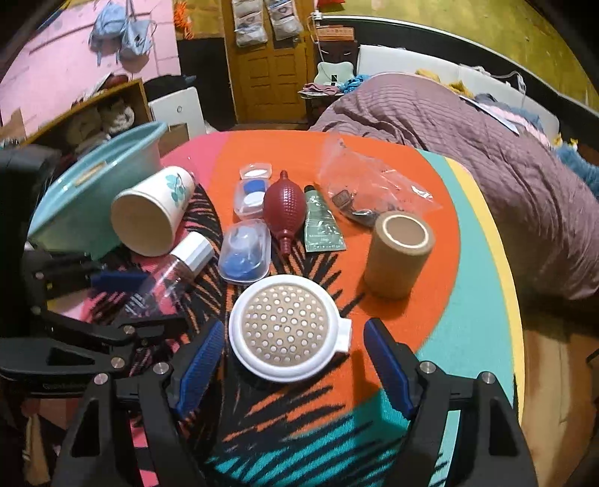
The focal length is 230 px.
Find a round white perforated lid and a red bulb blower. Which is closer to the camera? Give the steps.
Round white perforated lid: pixel (288, 328), depth ≈ 12.1 cm
Red bulb blower: pixel (285, 206), depth ≈ 18.7 cm
Depths: 12.1 < 18.7
Closer: round white perforated lid
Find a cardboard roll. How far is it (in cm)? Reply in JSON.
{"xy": [397, 254], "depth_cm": 12.3}
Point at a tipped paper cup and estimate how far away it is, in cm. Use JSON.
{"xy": [153, 214], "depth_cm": 17.1}
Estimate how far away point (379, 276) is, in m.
0.145
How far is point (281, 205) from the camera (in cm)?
18.8
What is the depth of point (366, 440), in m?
0.095
